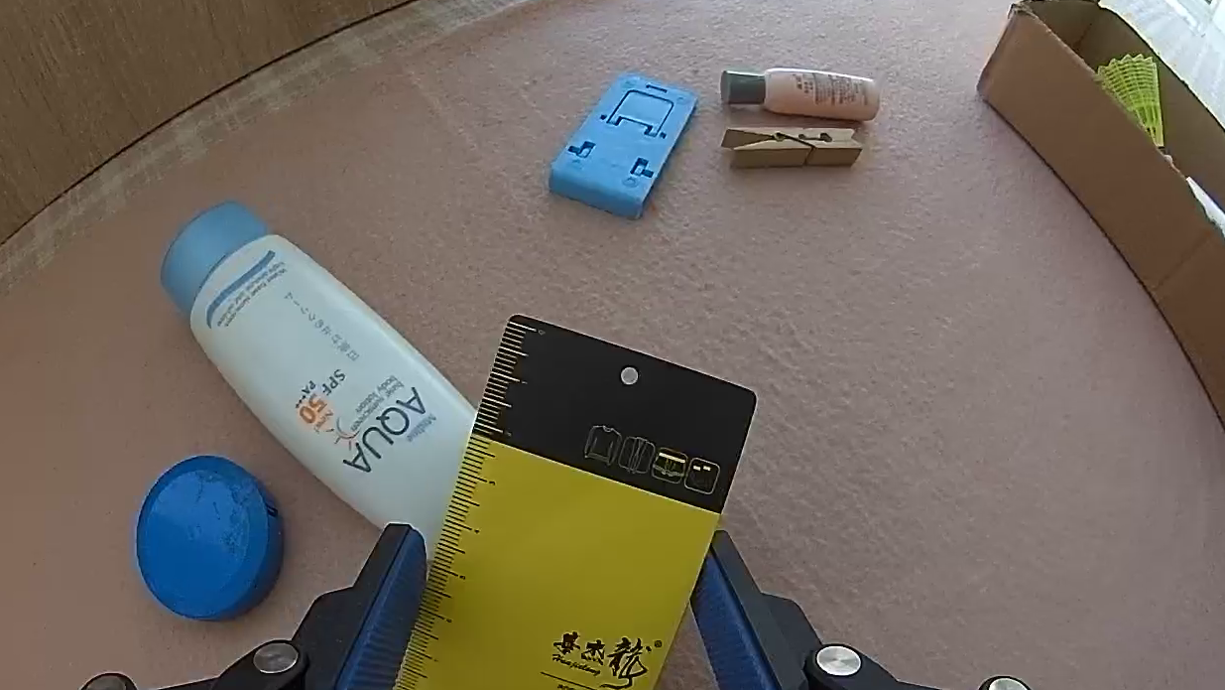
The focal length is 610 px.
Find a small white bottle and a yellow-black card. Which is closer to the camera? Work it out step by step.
Small white bottle: at (335, 384), depth ≈ 15.9 cm
Yellow-black card: at (600, 456), depth ≈ 11.3 cm
Depths: 11.3 < 15.9
Closer: yellow-black card
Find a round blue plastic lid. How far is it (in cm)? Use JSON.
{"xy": [208, 532], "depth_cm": 15.3}
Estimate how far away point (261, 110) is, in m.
0.253
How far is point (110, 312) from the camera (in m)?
0.205
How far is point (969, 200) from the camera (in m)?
0.222
